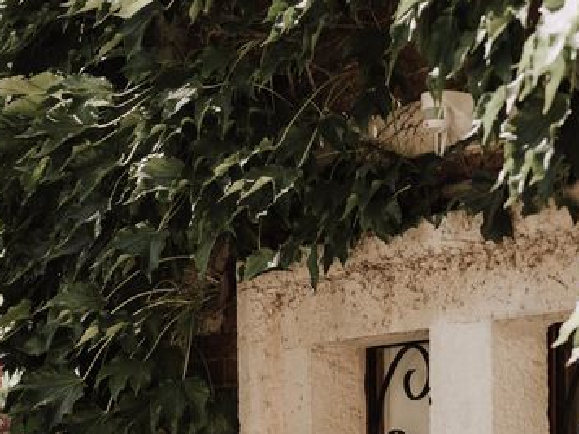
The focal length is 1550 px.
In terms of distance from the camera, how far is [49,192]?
5.70 m

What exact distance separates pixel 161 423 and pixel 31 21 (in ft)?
5.27

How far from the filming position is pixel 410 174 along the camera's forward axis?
4.61 m

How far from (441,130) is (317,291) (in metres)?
0.85

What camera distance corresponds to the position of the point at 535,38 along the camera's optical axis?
10.5 ft

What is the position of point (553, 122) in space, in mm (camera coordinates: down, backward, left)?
(-210, -3428, -588)

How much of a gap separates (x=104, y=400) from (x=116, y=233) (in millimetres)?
696

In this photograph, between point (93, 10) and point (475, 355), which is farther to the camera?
point (93, 10)

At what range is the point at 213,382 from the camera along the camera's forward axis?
5.54m

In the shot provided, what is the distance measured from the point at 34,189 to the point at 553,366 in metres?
2.04

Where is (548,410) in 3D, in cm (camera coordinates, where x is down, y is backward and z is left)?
(56, -446, -75)

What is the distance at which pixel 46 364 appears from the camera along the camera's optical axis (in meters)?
5.57

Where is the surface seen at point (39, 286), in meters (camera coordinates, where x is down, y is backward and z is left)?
(0.26, -5.83, 0.93)

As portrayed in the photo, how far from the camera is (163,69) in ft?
16.6

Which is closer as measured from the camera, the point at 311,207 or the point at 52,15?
the point at 311,207

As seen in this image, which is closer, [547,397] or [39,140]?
[547,397]

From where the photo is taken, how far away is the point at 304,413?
5116mm

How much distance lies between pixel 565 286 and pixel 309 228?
3.20 feet

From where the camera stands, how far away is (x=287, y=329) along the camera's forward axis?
17.0 feet

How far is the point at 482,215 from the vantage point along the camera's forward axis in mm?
4326

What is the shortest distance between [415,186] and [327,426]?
0.97 m
